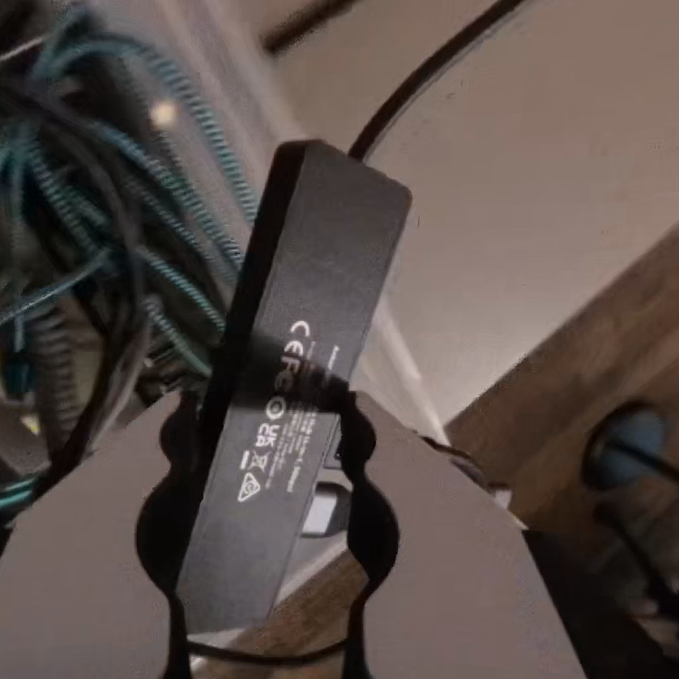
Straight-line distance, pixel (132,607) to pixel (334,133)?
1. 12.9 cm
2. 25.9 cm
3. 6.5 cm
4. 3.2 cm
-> 2
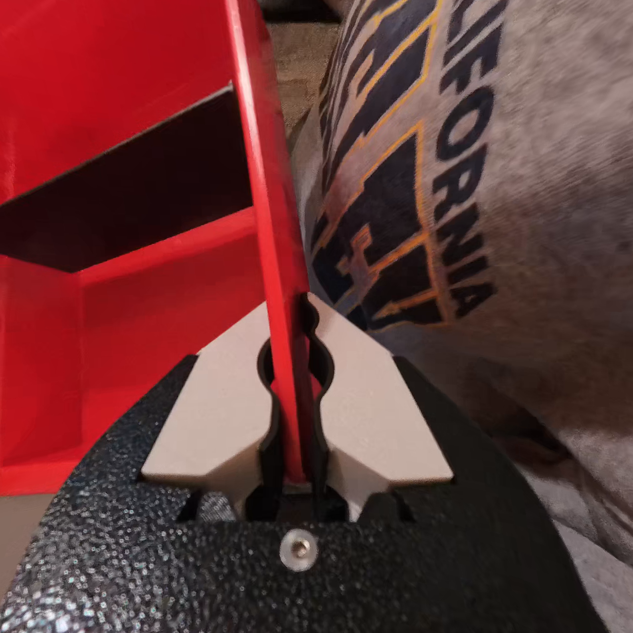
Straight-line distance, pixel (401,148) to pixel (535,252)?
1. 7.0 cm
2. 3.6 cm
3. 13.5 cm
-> 1
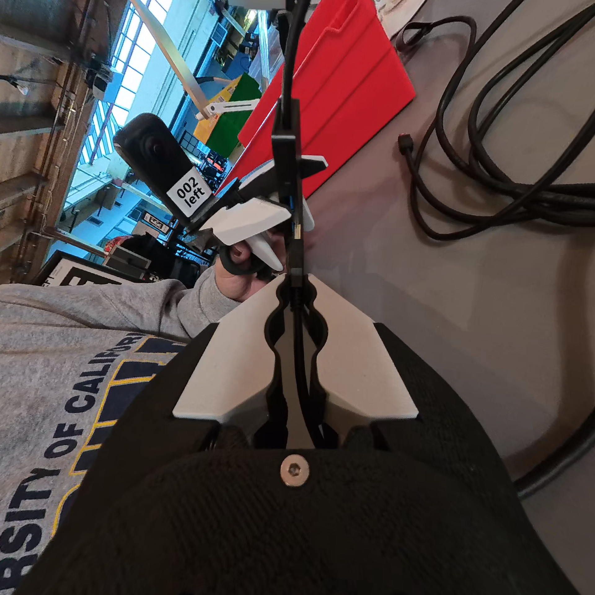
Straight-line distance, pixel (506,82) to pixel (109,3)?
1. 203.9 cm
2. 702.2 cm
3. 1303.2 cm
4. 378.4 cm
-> 2
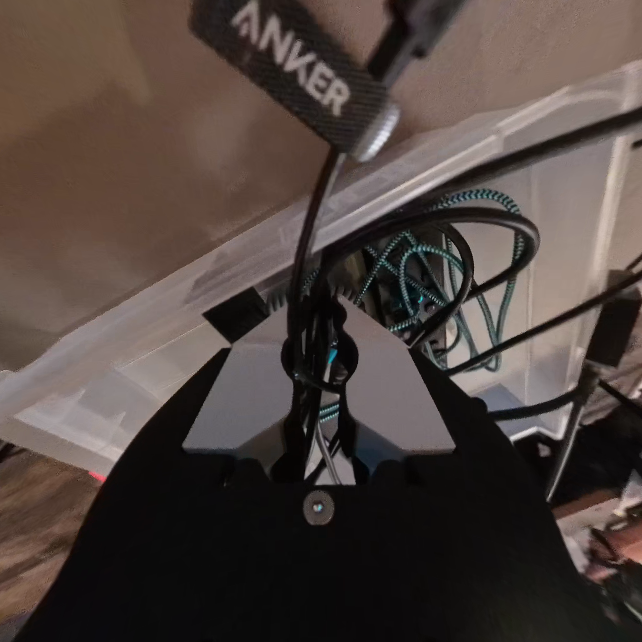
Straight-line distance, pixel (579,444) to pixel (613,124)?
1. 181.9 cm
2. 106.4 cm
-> 1
